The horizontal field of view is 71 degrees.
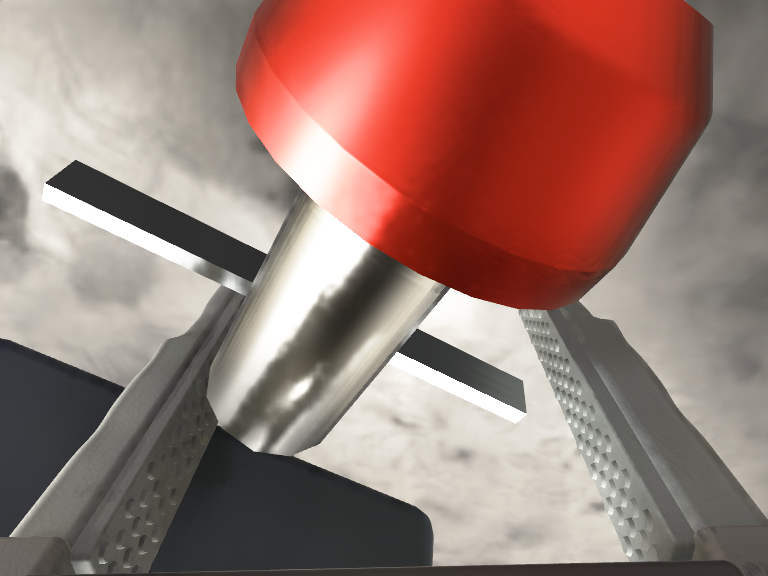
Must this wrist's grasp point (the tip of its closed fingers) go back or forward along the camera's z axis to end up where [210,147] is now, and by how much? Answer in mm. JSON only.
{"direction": "forward", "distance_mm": 26}

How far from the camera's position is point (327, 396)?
0.084 metres

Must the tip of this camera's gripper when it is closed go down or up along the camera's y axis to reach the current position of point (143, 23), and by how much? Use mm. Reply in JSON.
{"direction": "up", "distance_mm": 86}

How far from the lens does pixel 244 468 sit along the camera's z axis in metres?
0.144

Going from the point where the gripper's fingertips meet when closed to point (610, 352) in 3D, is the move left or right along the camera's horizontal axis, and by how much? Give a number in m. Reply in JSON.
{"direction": "right", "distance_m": 0.046}

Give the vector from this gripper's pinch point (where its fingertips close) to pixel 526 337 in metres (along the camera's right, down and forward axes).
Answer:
(0.060, 0.019, 0.065)

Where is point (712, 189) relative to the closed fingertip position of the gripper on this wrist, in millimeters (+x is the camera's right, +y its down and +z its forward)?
(110, -36, 14)

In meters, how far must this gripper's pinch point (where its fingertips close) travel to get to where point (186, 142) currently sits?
0.095

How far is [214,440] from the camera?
0.476ft

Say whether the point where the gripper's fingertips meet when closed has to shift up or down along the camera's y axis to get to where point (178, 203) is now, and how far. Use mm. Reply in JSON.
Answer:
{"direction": "up", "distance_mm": 35}

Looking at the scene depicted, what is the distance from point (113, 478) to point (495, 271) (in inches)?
2.98

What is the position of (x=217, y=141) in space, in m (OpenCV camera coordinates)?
(-0.060, -0.053, 0.193)

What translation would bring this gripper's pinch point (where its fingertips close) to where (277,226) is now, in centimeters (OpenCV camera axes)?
(-4.4, -2.6, 4.4)

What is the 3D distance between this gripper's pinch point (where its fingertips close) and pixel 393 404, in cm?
11.7

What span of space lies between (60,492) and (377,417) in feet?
0.660

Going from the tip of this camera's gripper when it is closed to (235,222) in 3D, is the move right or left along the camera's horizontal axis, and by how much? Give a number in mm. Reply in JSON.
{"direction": "left", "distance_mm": 61}

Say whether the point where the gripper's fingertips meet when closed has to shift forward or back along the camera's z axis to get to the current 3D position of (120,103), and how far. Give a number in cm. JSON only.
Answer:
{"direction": "forward", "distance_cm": 2.0}

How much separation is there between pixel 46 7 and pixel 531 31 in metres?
0.190

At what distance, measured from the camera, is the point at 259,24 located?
0.174ft

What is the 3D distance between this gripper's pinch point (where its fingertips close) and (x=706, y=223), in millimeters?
118
